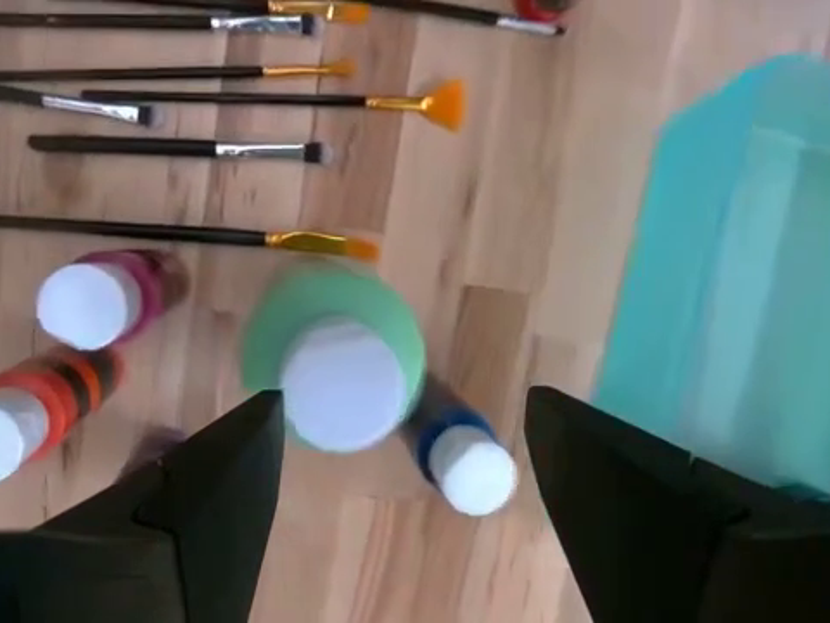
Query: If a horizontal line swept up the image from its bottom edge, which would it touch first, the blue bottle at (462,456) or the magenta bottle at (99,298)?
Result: The blue bottle.
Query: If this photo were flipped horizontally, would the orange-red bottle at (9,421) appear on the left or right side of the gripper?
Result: Right.
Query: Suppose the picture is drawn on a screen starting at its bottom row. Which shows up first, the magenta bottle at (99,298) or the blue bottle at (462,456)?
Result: The blue bottle.
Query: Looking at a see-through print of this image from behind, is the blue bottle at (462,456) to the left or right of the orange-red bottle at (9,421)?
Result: Left.
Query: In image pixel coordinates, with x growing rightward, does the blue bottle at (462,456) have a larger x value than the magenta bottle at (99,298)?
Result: Yes.
